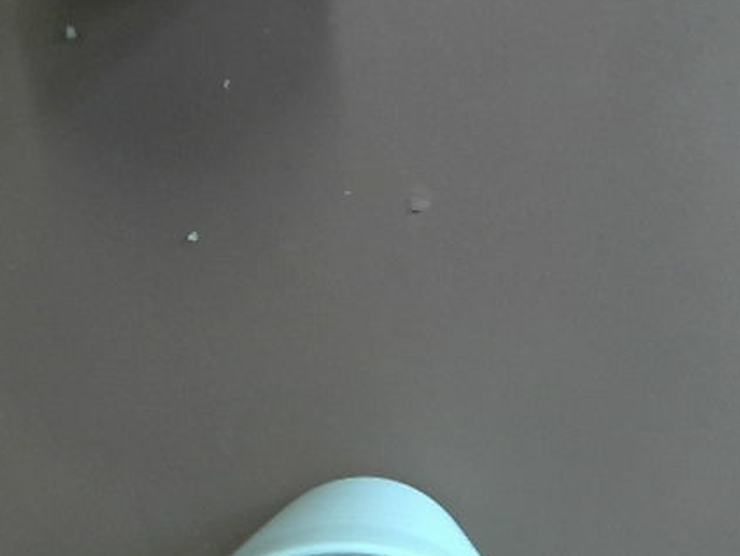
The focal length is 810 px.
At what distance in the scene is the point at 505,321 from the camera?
0.209 m

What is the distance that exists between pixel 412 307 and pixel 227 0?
0.092 metres

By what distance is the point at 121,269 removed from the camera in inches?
8.35

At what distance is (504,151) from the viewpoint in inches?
8.22

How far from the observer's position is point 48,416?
21.3cm

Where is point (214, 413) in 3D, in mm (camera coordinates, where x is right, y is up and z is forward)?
(-40, -35, 212)

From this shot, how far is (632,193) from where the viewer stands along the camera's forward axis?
0.208m

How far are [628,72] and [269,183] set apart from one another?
9.8cm

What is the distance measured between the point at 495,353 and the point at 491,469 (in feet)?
0.099

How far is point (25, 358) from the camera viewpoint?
213mm

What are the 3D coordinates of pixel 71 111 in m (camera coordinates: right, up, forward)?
(-0.076, 0.043, 0.212)

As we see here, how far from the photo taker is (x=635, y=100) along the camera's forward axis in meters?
0.207

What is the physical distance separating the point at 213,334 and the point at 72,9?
9.1 centimetres

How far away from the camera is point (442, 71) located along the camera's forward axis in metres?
0.209

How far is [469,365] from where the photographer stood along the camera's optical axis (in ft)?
0.689

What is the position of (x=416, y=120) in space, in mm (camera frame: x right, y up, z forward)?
(12, 41, 209)

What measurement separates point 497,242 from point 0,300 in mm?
128

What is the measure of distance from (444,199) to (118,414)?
101 mm
